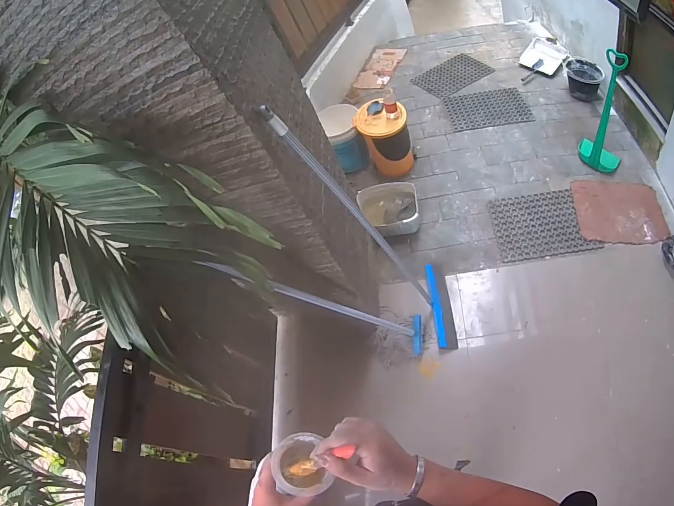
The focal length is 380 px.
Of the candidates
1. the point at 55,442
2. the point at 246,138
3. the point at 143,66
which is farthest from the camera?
the point at 55,442

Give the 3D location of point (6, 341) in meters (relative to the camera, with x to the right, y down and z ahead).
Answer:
(-0.775, 0.189, 0.614)

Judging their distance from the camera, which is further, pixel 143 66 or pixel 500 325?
pixel 500 325

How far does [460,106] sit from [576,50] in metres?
1.33

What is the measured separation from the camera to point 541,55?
243.2cm

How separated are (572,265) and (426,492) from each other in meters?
1.54

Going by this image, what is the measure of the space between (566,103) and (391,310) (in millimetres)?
1890

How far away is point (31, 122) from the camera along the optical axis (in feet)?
1.50

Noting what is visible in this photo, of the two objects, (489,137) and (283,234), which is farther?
(489,137)

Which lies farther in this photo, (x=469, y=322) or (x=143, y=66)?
(x=469, y=322)

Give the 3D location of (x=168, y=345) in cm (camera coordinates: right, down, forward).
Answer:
(-35.9, 19.4, 73.4)

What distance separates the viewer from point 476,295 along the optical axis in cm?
161.8

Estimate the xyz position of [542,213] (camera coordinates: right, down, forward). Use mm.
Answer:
(1048, -222, 1710)

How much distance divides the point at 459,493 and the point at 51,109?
0.89 metres

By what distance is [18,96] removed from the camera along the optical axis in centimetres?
53.9

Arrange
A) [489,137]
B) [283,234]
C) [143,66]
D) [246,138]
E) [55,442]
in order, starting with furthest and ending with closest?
[489,137]
[55,442]
[283,234]
[246,138]
[143,66]

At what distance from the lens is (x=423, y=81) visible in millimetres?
2564

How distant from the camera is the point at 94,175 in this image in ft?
1.57

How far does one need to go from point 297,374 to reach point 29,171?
1.15m

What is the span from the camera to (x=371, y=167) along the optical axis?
7.334ft

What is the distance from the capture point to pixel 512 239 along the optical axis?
5.479ft

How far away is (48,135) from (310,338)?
3.877 feet

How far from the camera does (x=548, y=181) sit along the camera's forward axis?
5.894 feet
